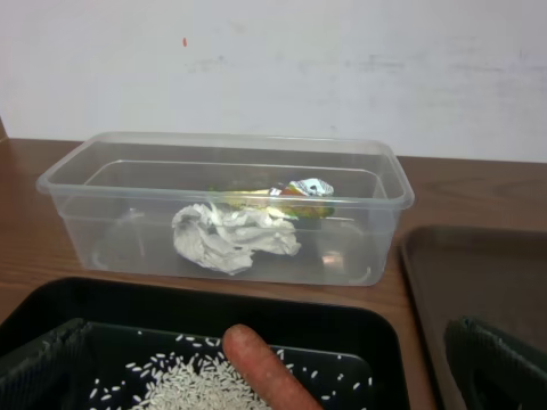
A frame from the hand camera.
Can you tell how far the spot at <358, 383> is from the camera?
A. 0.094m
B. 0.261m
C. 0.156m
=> B.
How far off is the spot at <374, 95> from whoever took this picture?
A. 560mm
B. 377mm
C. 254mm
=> A.
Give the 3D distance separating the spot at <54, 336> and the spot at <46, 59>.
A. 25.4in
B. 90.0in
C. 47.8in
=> A.
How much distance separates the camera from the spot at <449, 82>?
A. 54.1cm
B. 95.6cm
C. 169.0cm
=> A.
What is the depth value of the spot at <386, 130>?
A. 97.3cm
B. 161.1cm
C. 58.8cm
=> C.
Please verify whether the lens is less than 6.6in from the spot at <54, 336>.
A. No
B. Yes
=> B.
